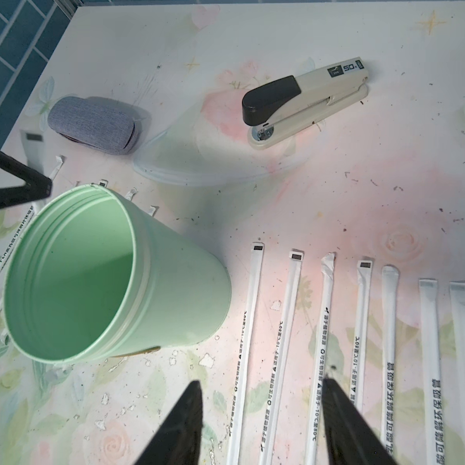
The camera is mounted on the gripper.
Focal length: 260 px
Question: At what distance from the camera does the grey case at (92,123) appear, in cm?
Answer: Close to 38.3 cm.

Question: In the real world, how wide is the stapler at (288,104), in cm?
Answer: It measures about 6.0 cm.

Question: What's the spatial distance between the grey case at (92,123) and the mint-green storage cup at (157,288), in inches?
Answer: Around 13.1 in.

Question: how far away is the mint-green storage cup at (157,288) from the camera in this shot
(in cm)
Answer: Maybe 17.3 cm.

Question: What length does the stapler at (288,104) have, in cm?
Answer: Somewhere around 14.5 cm.

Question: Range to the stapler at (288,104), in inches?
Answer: That's 11.6 in.

